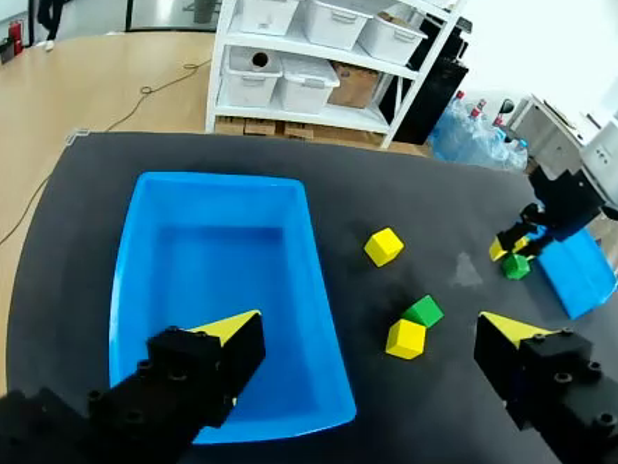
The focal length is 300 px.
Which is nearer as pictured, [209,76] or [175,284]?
[175,284]

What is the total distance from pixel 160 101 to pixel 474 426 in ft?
6.516

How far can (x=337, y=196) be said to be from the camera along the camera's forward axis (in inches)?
15.88

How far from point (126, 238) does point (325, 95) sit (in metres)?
1.450

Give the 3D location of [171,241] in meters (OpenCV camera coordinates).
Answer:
(-0.152, 0.012, 0.298)

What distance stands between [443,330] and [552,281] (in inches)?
11.46

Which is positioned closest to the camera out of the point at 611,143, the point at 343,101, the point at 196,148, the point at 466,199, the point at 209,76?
the point at 611,143

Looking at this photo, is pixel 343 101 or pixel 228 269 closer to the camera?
pixel 228 269

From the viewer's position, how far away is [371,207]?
40.8 centimetres

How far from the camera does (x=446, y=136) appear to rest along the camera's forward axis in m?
1.796

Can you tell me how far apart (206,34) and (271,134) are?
1734 mm

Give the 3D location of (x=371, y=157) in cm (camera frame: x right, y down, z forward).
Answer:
(10.4, -12.7, 47.9)

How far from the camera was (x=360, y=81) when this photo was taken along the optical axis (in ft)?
5.021

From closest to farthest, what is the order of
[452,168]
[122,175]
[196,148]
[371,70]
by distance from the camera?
[122,175] < [196,148] < [452,168] < [371,70]

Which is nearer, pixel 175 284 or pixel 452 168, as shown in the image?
pixel 175 284

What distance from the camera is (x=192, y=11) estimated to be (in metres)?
2.040

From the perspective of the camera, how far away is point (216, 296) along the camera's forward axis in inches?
10.91

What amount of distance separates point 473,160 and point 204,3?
8.797ft

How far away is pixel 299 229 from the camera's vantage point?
0.281 m

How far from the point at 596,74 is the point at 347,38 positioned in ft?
10.460

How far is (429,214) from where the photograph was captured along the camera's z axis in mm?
431

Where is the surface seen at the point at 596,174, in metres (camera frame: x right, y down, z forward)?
(0.339, -0.064, 0.221)

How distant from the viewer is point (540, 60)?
1756mm
